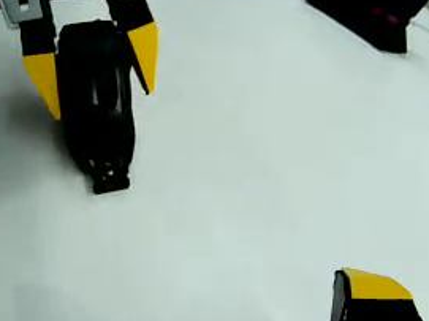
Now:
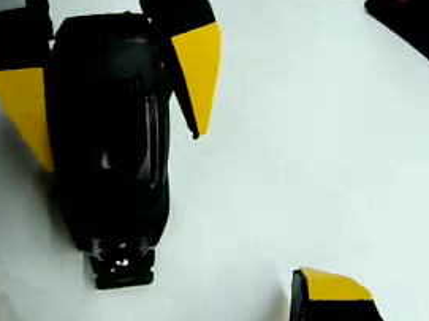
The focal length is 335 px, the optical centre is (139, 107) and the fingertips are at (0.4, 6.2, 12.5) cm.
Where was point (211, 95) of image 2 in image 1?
[154, 66]
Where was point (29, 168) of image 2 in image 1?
[41, 125]
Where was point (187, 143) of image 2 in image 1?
[143, 96]
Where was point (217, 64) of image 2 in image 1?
[156, 47]
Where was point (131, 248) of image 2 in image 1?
[113, 165]
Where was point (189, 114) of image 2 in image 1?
[141, 78]
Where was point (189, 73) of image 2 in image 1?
[139, 53]
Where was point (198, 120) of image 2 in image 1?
[147, 82]
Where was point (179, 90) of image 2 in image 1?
[135, 64]
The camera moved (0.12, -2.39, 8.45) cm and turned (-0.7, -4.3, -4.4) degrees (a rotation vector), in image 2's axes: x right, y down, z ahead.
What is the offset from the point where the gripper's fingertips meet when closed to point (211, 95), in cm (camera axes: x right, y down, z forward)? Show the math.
In image 1: (154, 66)
Lens distortion: small
With the camera's turn undone = (154, 66) rotated by (0.7, 4.3, 4.4) degrees = (183, 64)
Shift in y = 64 - 95 = -31 px
Pixels from centre = 64 - 107 = -43 px
Depth = (focal length * move down - pixels from centre * move ahead) / shift = (335 * (-2.39) - (-43) * 8.45) / (-31) = (-800.65 - (-363.35)) / (-31) = -437.3 / (-31) = 14.1 cm
Right of the camera = (x - centre x) * depth / focal length = (211 - 139) * 14.1 / 335 = 3.0 cm
Down from the camera = (y - centre y) * depth / focal length = (95 - 107) * 14.1 / 335 = -0.5 cm
Offset = (right, down, depth) - fingertips = (3.0, -0.5, 14.1) - (0.4, 6.2, 12.5) = (2.6, -6.7, 1.6) cm
Would the fingertips close on that exact spot? no
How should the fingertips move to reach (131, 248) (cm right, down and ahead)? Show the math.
In image 1: (113, 165)
Lens distortion: too large to triangulate
Estimated depth ~ 12.5 cm
Right of the camera ~ -0.3 cm
Down from the camera ~ 5.6 cm
Offset = (right, down, depth) - fingertips = (-0.3, 5.6, 12.5) - (0.4, 6.2, 12.5) = (-0.7, -0.6, 0.0) cm
Would the fingertips close on that exact spot? yes
